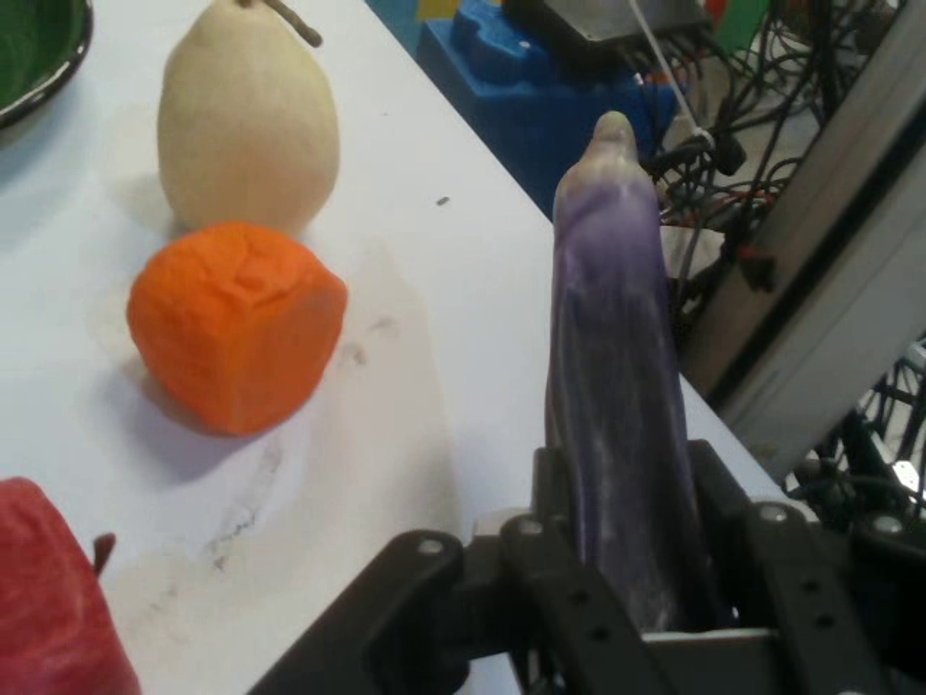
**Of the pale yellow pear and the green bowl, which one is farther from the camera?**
The green bowl

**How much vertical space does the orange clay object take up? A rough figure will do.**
5 cm

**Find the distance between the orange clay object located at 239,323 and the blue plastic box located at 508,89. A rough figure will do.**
79 cm

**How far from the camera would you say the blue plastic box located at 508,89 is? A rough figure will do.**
98 cm

